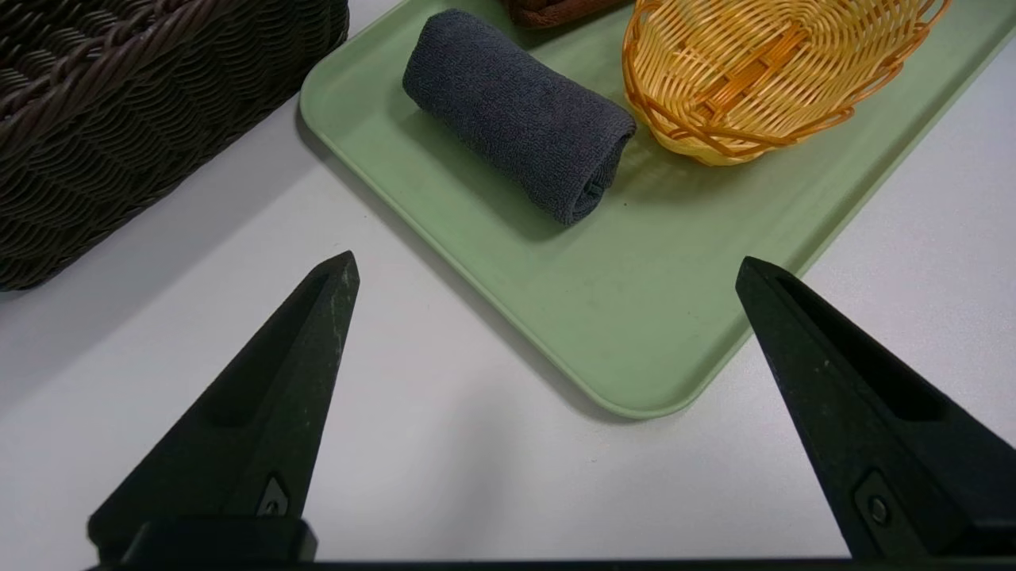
Moving the small yellow wicker basket located at (762, 71) over to the rolled grey towel located at (516, 111) requires a horizontal shift in the frame to the left.
The position of the green tray located at (636, 317), relative to the small yellow wicker basket located at (762, 71) in the camera's left/right, up/down and forward/back directions, is 7.6 centimeters to the left, 13.1 centimeters down and 2.8 centimeters back.
the on-screen vertical direction for getting the rolled grey towel located at (516, 111) to the green tray located at (636, 317) is down
